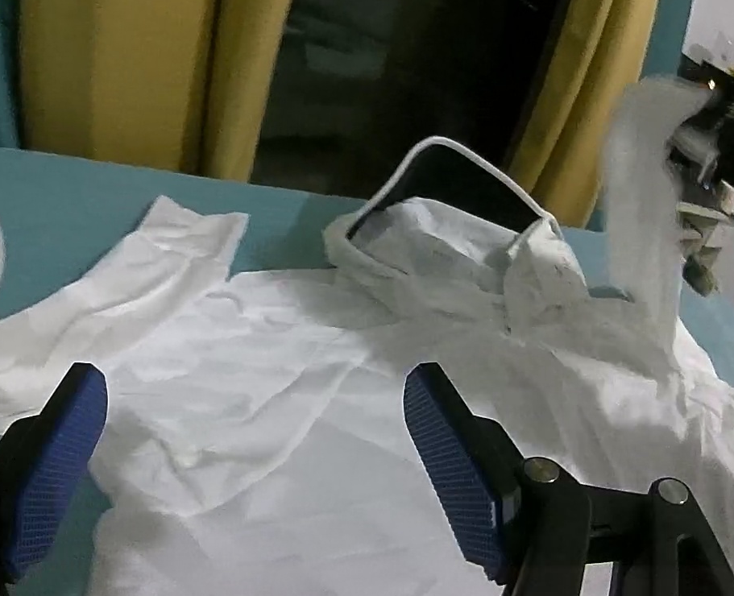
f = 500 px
Query: Distance of the spot at <513, 552> from camera < 10 cm?
Result: Yes
Query: Where in the image do you see a white hooded garment, and how far from the camera (in centimeters)?
Result: <302, 435>, 26.7 cm
Query: Determine whether the spot at <596, 72> is located at a distance greater than 200 cm from the camera.
Result: No
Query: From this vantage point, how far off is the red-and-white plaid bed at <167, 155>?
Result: I can't spot any red-and-white plaid bed.
Query: Find a teal bed and give the pixel.
Result: <101, 209>
